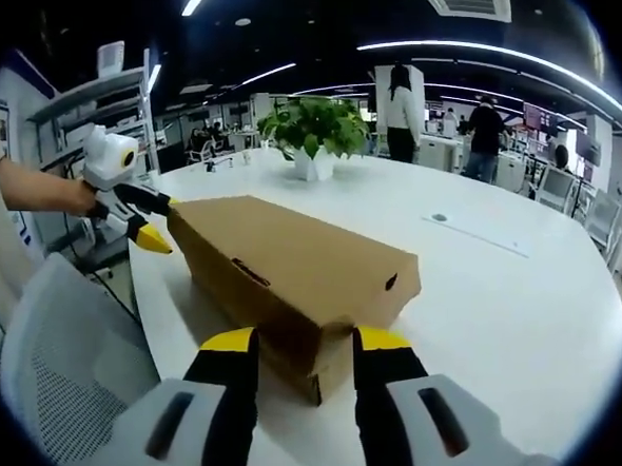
Question: Estimate depth: the spot at pixel (480, 221). Measure in centimeters. Reply in plain English.
Answer: About 45.0 centimetres.

Question: The spot at pixel (208, 236) further away than the spot at pixel (156, 166)?
Answer: No

Question: Depth of the spot at pixel (341, 326) from the viewer? Measure in centimeters. Reply in plain English.
Answer: 10.5 centimetres or so.

Question: Is the spot at pixel (283, 178) or is the spot at pixel (471, 273) the farther one from the camera? Reply in plain English.
Answer: The spot at pixel (283, 178) is deeper.

Question: What's the straight distance from the spot at pixel (208, 236) over to the spot at pixel (283, 178)? Measure in centimeters. Reply in plain English.
Answer: Around 68.3 centimetres, point to point.

Question: How distant is the spot at pixel (358, 45) from the spot at pixel (341, 326)? Measure in centimeters. Reply in plain English.
Answer: It's about 496.8 centimetres.

Question: How far away from the viewer does the spot at pixel (358, 45) sit? Measure in centimeters. Reply in plain English.
Answer: About 318.4 centimetres from the camera.

Question: Let me check the distance from the spot at pixel (480, 221) to the spot at pixel (471, 273). Measure in centimeters. Reply in plain English.
Answer: Close to 24.5 centimetres.

